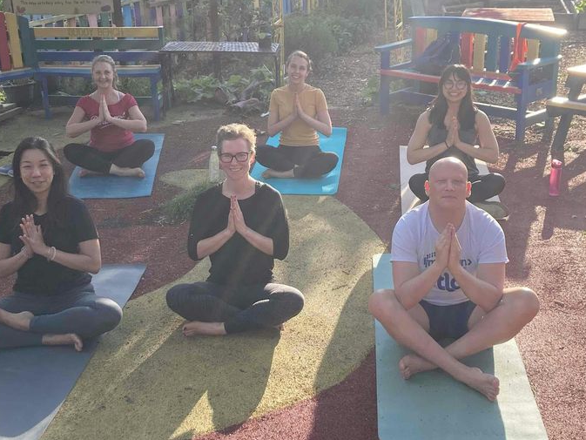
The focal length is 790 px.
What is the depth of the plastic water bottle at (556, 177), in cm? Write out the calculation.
Edge pixels: (557, 159), (553, 196)
True span ~ 35.8 cm
Span in the image = sqrt((557 - 553)**2 + (196 - 159)**2) = 37 px
Distance from the camera = focal length * true span / span in the image = 790 * 35.8 / 37 = 764.4 cm
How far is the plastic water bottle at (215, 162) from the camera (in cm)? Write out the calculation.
Edge pixels: (214, 145), (214, 183)
True span ~ 36.9 cm
Span in the image = 183 - 145 = 38 px
Distance from the camera = focal length * true span / span in the image = 790 * 36.9 / 38 = 767.1 cm
